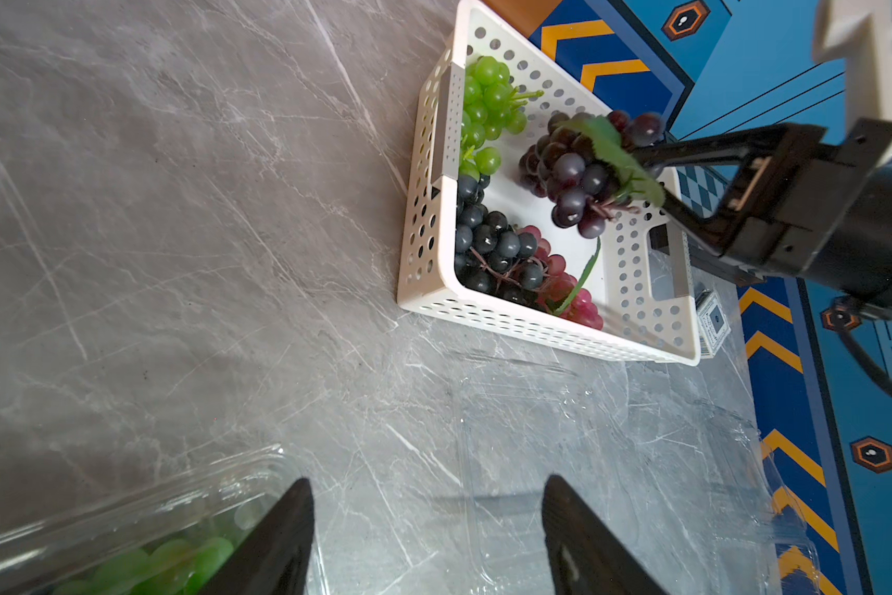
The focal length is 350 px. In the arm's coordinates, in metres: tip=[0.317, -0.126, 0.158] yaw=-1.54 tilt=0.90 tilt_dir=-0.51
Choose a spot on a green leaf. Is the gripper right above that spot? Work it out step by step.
Green leaf: at (597, 127)
Spot straight below the gripper: (302, 444)
Gap right in the picture ~ 0.156 m
Gap up in the picture ~ 0.198 m
Picture right, in the arm's axes = (cos(yaw), sin(yaw)) = (cos(-1.54), sin(-1.54)) = (0.031, -1.000)
Picture up, in the arm's axes = (-sin(yaw), cos(yaw)) = (1.000, 0.031)
Move = gap right * picture right + gap up * picture up = 0.156 * (0.031, -1.000) + 0.198 * (1.000, 0.031) = (0.203, -0.150) m
New position = tip + move = (0.317, -0.126) + (0.203, -0.150) = (0.520, -0.276) m
Length of the move = sqrt(0.203**2 + (-0.150)**2) = 0.252 m
Lined up (within 0.02 m)? 0.252 >= 0.02, so no
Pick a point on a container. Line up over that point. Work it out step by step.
Container: at (107, 559)
Spot straight below the gripper: (302, 444)
Gap right in the picture ~ -0.081 m
Gap up in the picture ~ -0.042 m
Picture right, in the arm's axes = (cos(yaw), sin(yaw)) = (cos(-1.54), sin(-1.54)) = (0.031, -1.000)
Picture up, in the arm's axes = (-sin(yaw), cos(yaw)) = (1.000, 0.031)
Move = gap right * picture right + gap up * picture up = -0.081 * (0.031, -1.000) + (-0.042) * (1.000, 0.031) = (-0.045, 0.080) m
New position = tip + move = (0.317, -0.126) + (-0.045, 0.080) = (0.272, -0.046) m
Length of the move = sqrt((-0.045)**2 + 0.080**2) = 0.092 m
Lined up to begin with (within 0.02 m)? 0.092 >= 0.02, so no
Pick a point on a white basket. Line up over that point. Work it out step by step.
White basket: at (649, 330)
Spot straight below the gripper: (302, 444)
Gap right in the picture ~ 0.330 m
Gap up in the picture ~ 0.089 m
Picture right, in the arm's axes = (cos(yaw), sin(yaw)) = (cos(-1.54), sin(-1.54)) = (0.031, -1.000)
Picture up, in the arm's axes = (-sin(yaw), cos(yaw)) = (1.000, 0.031)
Move = gap right * picture right + gap up * picture up = 0.330 * (0.031, -1.000) + 0.089 * (1.000, 0.031) = (0.099, -0.327) m
New position = tip + move = (0.317, -0.126) + (0.099, -0.327) = (0.416, -0.453) m
Length of the move = sqrt(0.099**2 + (-0.327)**2) = 0.342 m
Lined up to begin with (within 0.02 m)? 0.342 >= 0.02, so no
